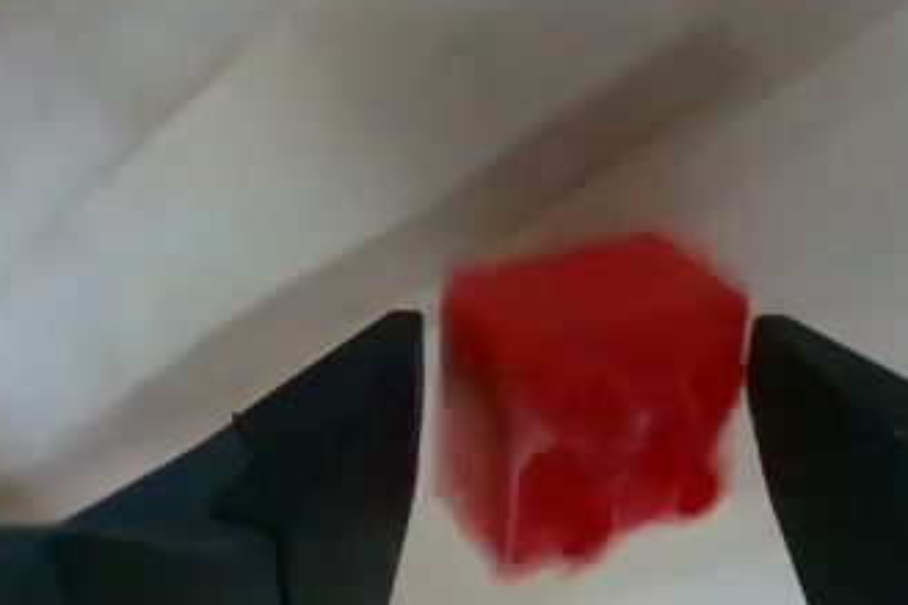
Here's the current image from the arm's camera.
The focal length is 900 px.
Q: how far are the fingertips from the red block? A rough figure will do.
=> 1 cm
